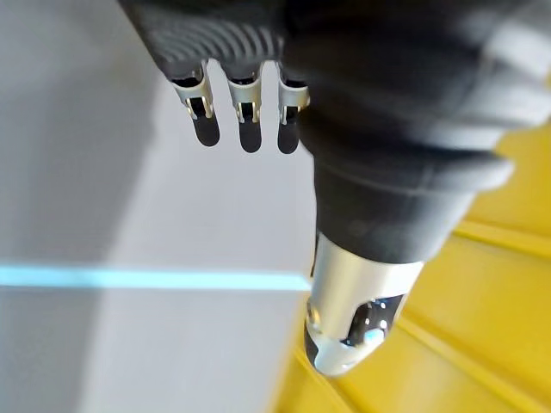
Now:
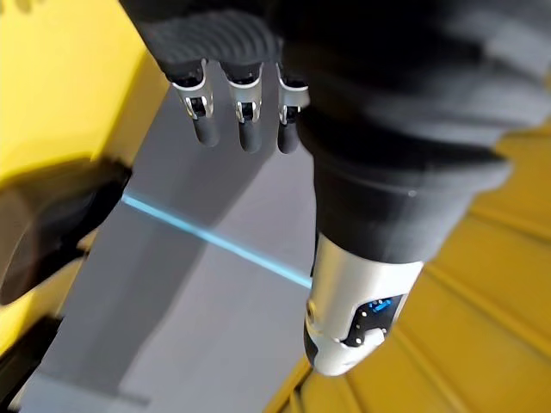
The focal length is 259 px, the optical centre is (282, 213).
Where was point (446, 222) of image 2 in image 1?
on the gripper
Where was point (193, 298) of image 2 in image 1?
[87, 357]
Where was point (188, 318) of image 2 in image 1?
[91, 384]
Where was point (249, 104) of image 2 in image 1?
on the gripper
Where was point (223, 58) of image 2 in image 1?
on the gripper
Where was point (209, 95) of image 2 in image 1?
on the gripper
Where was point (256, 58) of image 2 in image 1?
on the gripper
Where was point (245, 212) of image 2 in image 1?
[121, 218]
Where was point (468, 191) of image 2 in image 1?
on the gripper
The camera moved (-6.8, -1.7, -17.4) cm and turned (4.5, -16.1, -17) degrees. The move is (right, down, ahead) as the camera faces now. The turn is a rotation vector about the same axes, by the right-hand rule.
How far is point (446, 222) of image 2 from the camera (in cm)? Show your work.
Same point in image 1: it moves with the camera, so can't triangulate
Depth: about 6.7 cm
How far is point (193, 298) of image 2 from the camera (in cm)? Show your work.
Same point in image 1: (87, 357)
Lens distortion: small
With the camera's turn undone = (87, 357) rotated by (-4.5, 16.1, 17) degrees = (148, 312)
Parallax in x = 148 - 193 = -45 px
Pixels from centre = 148 - 282 = -134 px
Depth = (focal length * move right - pixels from centre * move ahead) / parallax = (259 * (-6.8) - (-134) * (-17.4)) / (-45) = (-1761.2 - 2331.6) / (-45) = -4092.8 / (-45) = 91.0 cm
